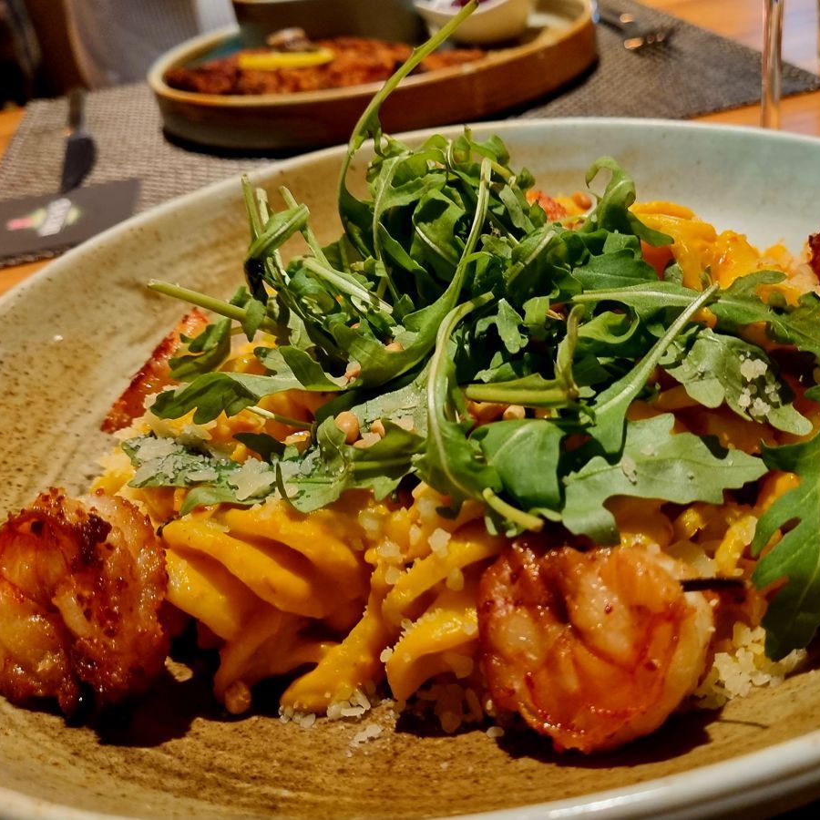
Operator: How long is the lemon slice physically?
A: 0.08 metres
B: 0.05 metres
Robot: B
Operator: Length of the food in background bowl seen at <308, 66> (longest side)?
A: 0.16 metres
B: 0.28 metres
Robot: A
